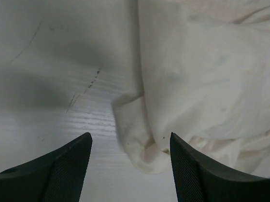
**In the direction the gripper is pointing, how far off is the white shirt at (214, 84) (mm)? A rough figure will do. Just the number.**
97

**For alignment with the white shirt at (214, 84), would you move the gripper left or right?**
right

